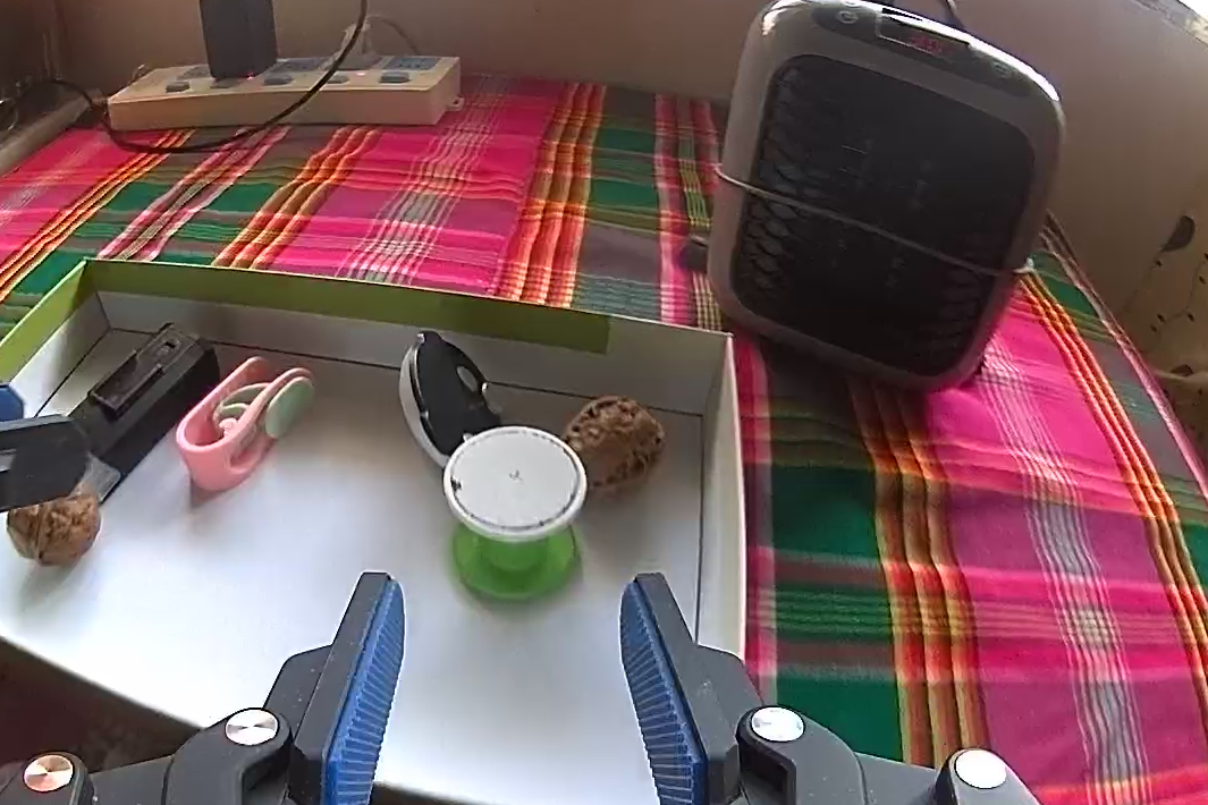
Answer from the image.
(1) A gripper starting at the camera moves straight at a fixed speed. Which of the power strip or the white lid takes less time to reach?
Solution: the white lid
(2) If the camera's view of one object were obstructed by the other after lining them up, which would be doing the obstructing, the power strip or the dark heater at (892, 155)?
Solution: the dark heater
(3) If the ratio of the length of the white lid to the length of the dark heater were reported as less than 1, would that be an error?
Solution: no
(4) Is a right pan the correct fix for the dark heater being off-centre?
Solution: yes
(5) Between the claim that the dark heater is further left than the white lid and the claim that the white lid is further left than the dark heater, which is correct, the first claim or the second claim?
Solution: the second claim
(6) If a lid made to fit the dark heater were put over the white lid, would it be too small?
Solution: no
